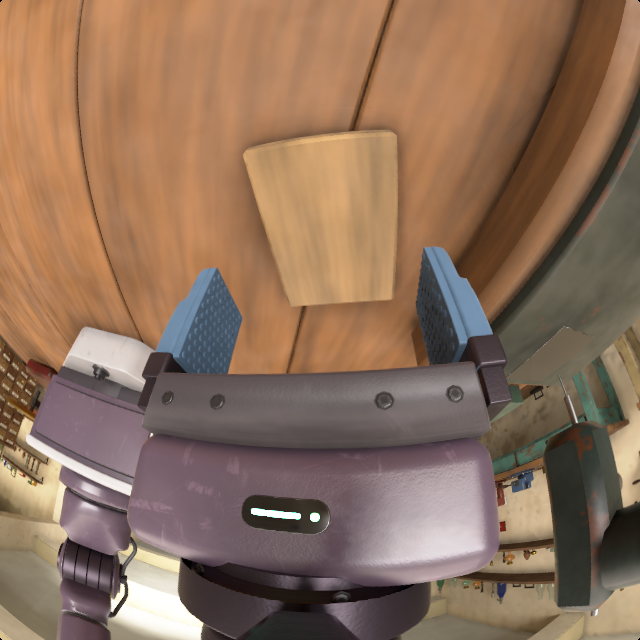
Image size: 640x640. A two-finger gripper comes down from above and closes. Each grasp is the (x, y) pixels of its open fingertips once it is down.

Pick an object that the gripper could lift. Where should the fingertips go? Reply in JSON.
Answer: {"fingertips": [[263, 236], [403, 222]]}

